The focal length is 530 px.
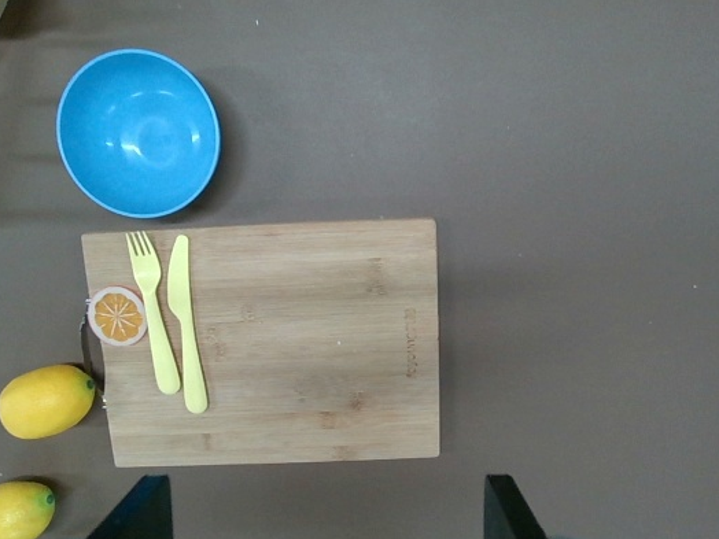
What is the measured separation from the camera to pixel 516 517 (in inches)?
4.77

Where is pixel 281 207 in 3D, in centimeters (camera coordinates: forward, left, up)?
(50.2, 7.2, 5.8)

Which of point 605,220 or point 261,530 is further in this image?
point 261,530

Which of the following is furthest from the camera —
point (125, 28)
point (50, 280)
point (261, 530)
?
point (261, 530)

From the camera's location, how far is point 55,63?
48.4 cm

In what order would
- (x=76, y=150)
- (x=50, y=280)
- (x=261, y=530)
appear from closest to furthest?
(x=76, y=150) → (x=50, y=280) → (x=261, y=530)

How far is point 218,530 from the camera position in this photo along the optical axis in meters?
0.55

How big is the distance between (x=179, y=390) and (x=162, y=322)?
0.225 feet

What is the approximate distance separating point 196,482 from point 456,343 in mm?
303

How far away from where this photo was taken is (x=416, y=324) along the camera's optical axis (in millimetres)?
504

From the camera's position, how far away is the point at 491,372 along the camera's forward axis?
52.4 centimetres

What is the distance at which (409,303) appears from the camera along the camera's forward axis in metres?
0.50

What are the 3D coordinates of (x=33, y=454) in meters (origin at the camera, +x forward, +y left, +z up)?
(0.540, 0.336, -0.191)

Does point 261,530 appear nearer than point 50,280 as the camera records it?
No

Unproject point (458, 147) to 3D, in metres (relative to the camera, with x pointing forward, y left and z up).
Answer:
(0.492, -0.092, 0.112)

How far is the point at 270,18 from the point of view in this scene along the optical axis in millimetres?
476

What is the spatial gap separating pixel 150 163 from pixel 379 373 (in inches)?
11.34

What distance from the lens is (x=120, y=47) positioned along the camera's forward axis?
0.48 m

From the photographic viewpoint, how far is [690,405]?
52.8cm

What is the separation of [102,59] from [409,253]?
0.30 metres

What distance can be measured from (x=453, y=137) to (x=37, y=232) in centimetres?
40.3

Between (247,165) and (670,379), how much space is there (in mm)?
465

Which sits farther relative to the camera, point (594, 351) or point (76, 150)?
point (594, 351)
